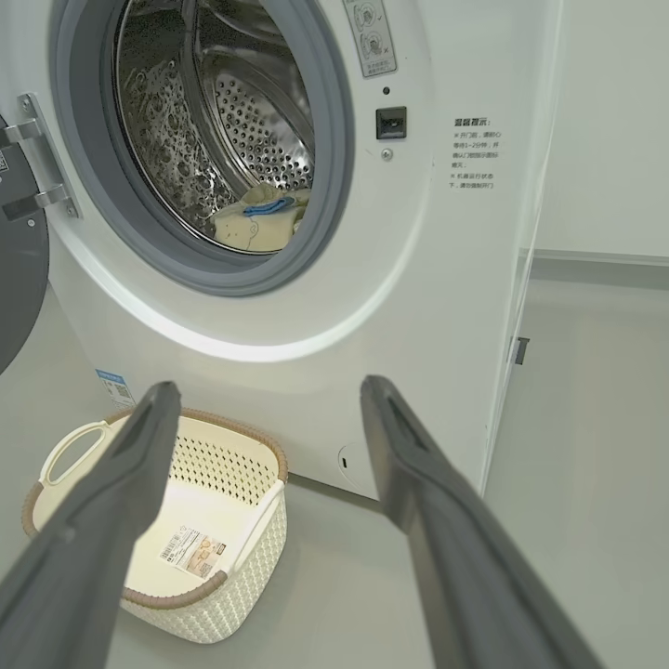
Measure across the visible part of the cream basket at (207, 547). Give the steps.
Actual span ≈ 22.3 cm
Endpoints: (177, 635), (250, 428)
Apparent span = √((250 - 177)² + (635 - 428)²) = 219 px
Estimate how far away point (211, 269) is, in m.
0.523
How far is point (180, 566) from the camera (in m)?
0.562
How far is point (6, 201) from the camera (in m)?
0.490
